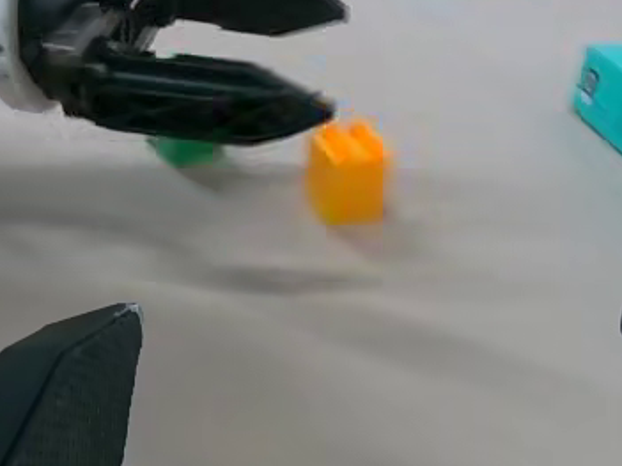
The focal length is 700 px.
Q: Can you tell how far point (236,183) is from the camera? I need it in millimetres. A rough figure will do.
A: Approx. 355 mm.
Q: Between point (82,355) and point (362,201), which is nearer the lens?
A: Point (82,355).
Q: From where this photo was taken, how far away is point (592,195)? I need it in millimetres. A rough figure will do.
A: Approx. 394 mm.
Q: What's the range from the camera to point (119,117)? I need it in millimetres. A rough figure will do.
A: Approx. 255 mm.
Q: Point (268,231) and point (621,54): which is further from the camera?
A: Point (621,54).
